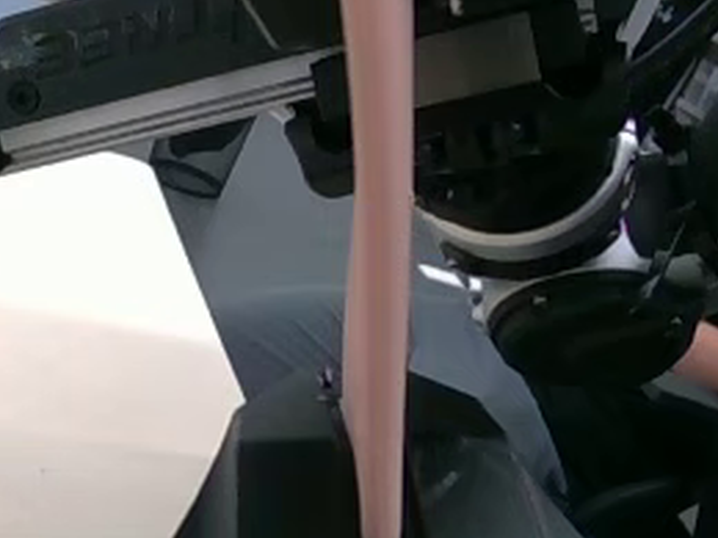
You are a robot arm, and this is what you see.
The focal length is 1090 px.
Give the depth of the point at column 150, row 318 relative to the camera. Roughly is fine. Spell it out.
forty-nine centimetres

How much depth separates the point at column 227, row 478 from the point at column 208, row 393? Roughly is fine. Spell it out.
thirty-eight centimetres

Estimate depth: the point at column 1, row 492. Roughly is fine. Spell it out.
thirty-three centimetres

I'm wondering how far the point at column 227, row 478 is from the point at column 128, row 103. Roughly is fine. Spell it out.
eight centimetres

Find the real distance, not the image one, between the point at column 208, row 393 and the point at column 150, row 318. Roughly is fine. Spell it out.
six centimetres

